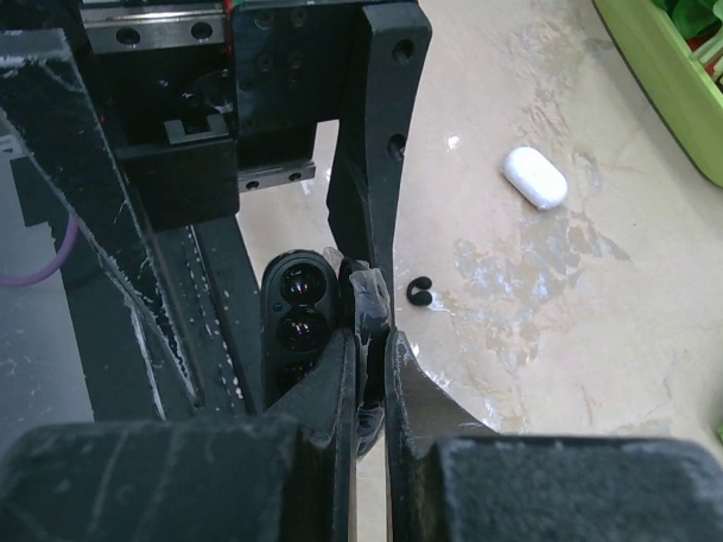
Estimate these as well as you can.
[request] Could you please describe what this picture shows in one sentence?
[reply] A close-up view past dark gripper fingers shows black mechanical parts above a glossy beige surface, with a small white rounded object, a small black C-shaped item and part of a green container nearby.
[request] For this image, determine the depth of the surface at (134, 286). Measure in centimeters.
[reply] Approximately 14.6 centimetres.
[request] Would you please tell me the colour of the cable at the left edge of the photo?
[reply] Purple
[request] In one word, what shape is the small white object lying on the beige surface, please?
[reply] Oval
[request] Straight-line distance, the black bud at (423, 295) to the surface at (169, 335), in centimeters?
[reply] Approximately 27.6 centimetres.
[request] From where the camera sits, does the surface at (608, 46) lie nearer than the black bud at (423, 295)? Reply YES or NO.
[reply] NO.
